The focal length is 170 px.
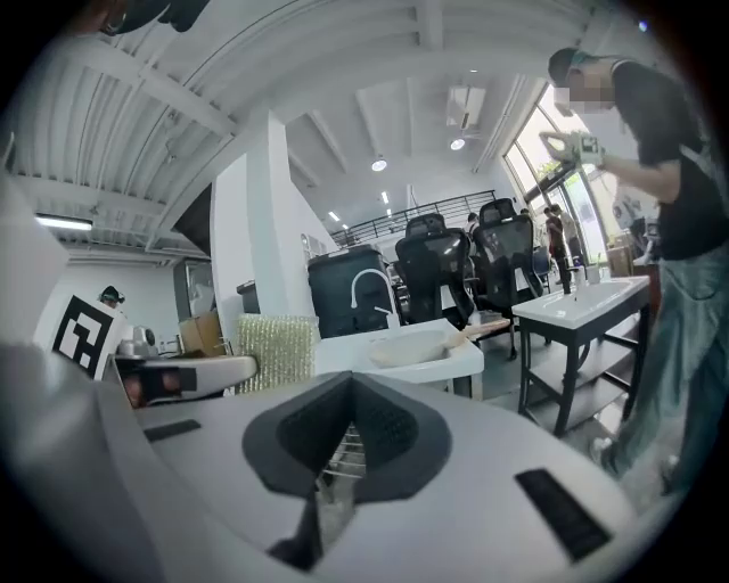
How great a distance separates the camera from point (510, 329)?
113.4 centimetres

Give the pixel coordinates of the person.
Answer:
(672, 218)

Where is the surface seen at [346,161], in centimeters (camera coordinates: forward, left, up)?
(473.3, 36.2, 414.8)

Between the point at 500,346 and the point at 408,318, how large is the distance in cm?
89.3

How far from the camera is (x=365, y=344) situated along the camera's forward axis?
0.813 meters

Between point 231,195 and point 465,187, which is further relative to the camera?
point 465,187

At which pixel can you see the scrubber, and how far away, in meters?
(275, 352), 0.166 meters

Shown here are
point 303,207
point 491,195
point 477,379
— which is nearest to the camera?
point 477,379

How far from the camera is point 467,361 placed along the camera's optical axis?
1.227 ft

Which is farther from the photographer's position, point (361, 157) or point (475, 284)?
point (361, 157)

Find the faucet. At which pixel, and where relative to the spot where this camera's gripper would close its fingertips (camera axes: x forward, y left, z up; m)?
(393,319), offset (0.683, -0.172, -0.082)

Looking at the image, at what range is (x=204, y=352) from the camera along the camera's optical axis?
3.755ft

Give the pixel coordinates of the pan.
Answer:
(410,347)

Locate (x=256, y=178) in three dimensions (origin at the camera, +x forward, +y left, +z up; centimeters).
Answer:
(86.2, 62.7, 69.8)

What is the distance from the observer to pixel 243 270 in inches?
63.39

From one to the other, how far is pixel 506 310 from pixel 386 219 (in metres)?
5.422

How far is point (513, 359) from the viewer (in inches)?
37.49

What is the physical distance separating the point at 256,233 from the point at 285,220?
183 mm

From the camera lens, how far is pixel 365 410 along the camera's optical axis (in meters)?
0.088

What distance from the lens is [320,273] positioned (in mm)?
1116

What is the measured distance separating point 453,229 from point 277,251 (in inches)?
43.35
